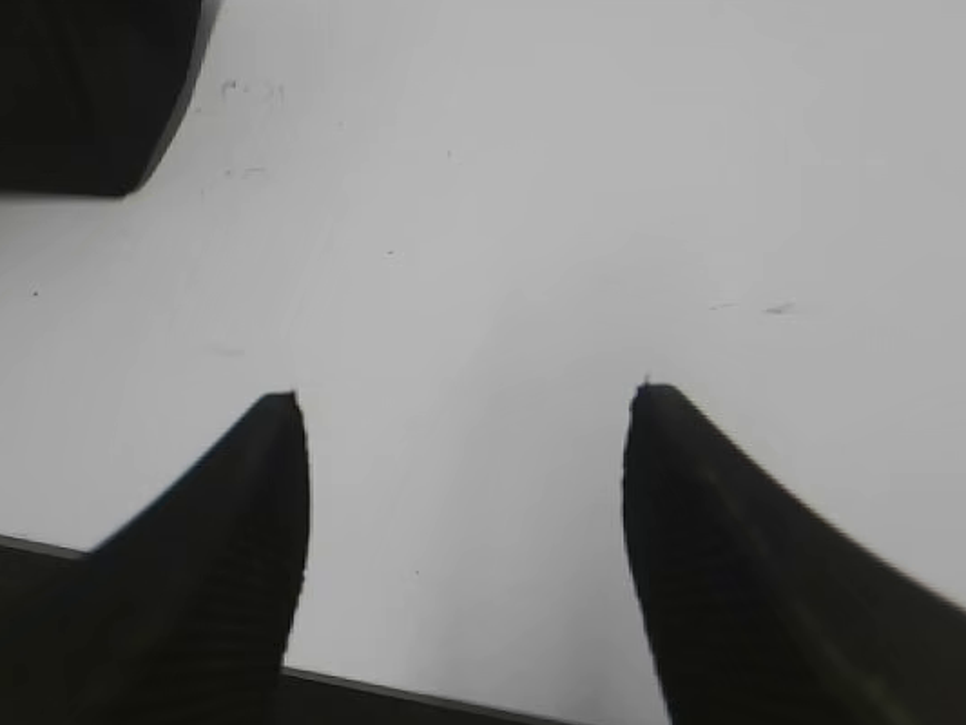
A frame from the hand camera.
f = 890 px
(1) Distance from the end of the fingers to the bag at (24, 40), please. Give it in mm. Just the number.
Solution: 268
